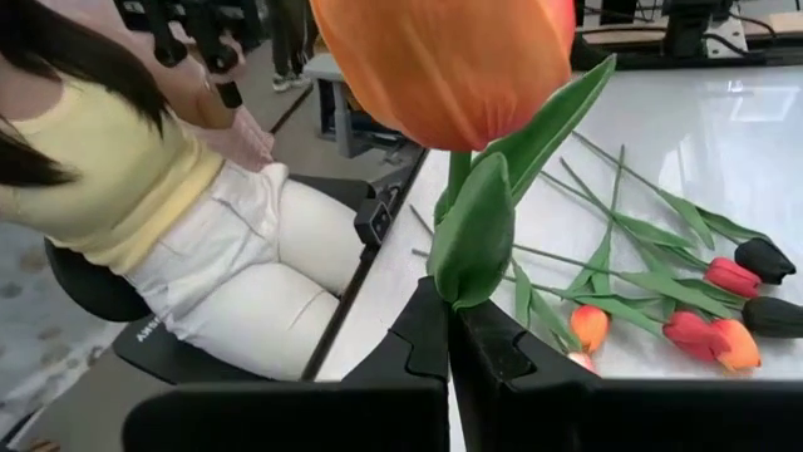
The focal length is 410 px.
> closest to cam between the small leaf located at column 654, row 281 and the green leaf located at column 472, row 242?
the green leaf
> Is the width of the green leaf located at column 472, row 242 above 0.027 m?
no
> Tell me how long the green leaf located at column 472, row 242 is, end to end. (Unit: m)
approximately 0.033 m
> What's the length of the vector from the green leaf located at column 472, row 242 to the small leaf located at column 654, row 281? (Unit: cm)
approximately 39.5 cm
